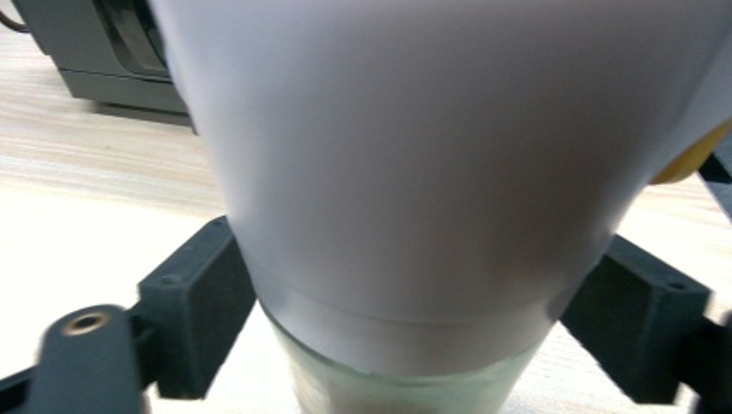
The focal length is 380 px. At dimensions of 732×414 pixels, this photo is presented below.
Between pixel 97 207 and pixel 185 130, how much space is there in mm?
87

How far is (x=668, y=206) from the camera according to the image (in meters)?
0.198

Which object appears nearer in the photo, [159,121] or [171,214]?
[171,214]

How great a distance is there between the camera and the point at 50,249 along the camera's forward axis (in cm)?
18.2

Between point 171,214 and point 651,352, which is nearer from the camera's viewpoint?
point 651,352

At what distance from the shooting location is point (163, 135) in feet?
0.849

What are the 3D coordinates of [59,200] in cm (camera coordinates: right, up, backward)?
(-17.0, 0.3, -20.7)

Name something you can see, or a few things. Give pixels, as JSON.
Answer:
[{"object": "jar", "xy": [415, 173]}]

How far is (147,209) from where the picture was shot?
0.201m

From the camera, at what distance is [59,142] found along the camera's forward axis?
0.825 feet

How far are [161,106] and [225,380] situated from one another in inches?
8.10

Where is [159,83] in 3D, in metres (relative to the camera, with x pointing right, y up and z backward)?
(-0.137, 0.082, -0.248)

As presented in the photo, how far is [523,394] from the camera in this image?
0.439 ft

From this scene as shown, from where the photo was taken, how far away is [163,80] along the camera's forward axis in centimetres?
24.8

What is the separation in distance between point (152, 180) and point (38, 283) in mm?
76

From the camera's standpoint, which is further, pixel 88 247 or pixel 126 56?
pixel 126 56

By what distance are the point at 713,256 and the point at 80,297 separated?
289 mm

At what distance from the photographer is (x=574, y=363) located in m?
0.141
